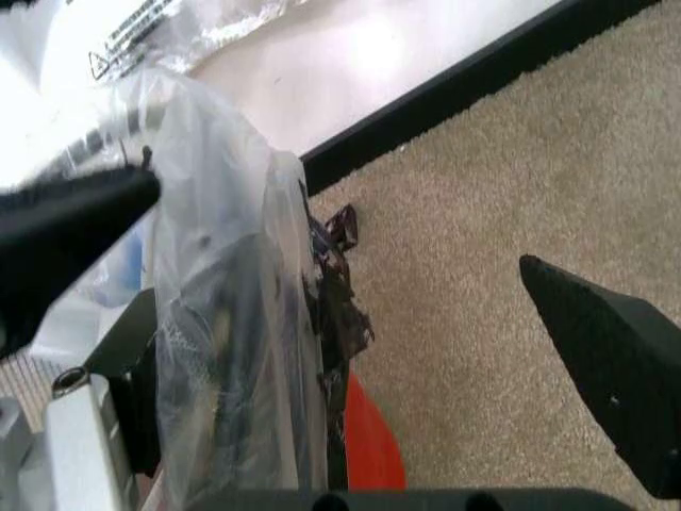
hey which is further back, point (614, 336) or point (381, 46)
Answer: point (381, 46)
How far does point (564, 77) lie from the point of view of this shot, in m? Number only.
Answer: 0.38
Is it the case that point (38, 258) is closer to the camera than point (516, 71)? (Y/N)
Answer: Y
What's the 3D distance point (614, 336) to point (38, 258), in m? Number only.
Answer: 0.13
What's the length of the vector from point (459, 261) to point (564, 77), in m? Number only.
Answer: 0.20
Camera-to-point (451, 268) range, in m? Number only.
Answer: 0.36
Say the depth of point (459, 261). In m, please. Number only.
Answer: 0.36
